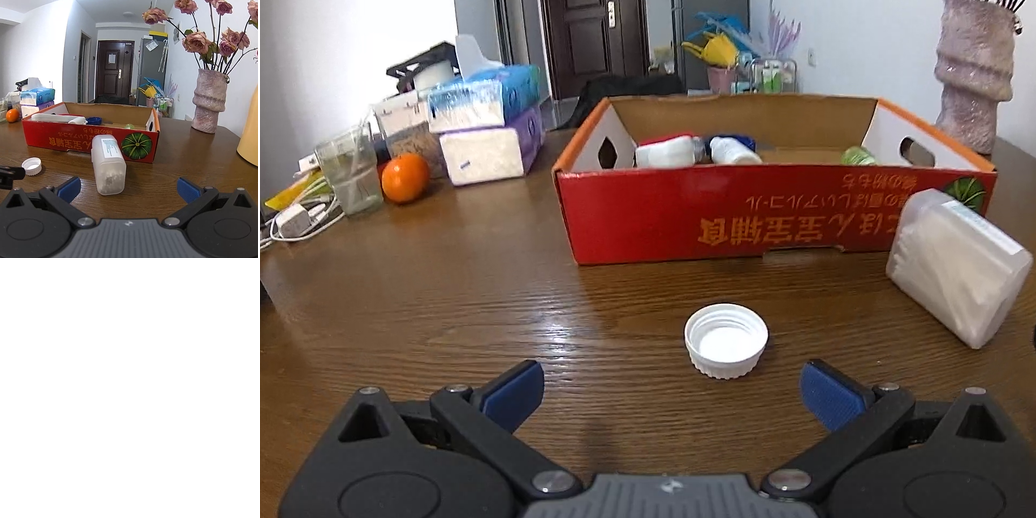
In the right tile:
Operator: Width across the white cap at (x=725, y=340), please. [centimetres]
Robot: Side to side, the width of the white cap at (x=725, y=340) is about 4.2 cm.
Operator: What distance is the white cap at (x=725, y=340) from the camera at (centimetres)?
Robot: Looking through the camera, the white cap at (x=725, y=340) is about 20.3 cm away.
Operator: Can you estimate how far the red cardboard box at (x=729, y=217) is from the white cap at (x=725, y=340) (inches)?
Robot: As the crow flies, the white cap at (x=725, y=340) to the red cardboard box at (x=729, y=217) is 3.5 in.
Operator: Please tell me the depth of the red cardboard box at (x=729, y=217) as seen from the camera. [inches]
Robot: Looking through the camera, the red cardboard box at (x=729, y=217) is about 10.1 in away.
